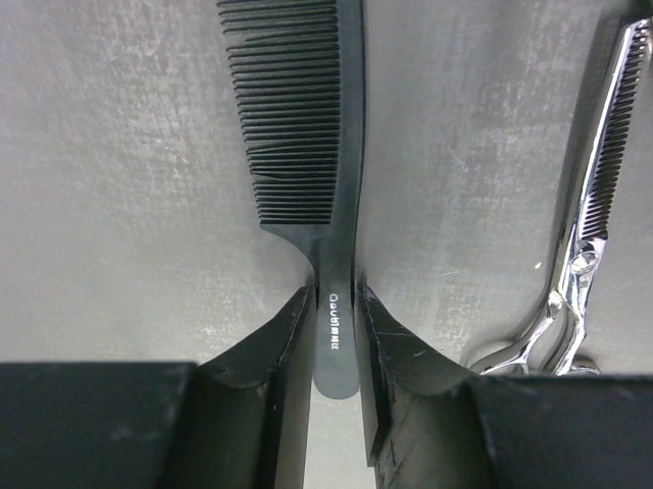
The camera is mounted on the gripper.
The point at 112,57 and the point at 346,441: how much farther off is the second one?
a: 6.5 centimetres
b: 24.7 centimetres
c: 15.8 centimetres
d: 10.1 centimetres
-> d
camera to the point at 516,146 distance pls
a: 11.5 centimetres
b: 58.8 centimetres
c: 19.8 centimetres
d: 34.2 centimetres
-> a
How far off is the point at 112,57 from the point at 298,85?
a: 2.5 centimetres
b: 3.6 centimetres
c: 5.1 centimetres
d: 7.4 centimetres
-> c
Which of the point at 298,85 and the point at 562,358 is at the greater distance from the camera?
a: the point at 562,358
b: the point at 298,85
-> a
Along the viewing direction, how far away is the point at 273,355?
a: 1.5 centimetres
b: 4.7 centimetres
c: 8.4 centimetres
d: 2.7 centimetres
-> c
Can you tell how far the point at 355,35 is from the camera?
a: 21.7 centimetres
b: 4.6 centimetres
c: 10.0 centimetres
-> c
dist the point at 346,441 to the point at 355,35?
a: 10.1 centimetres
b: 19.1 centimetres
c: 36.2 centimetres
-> b
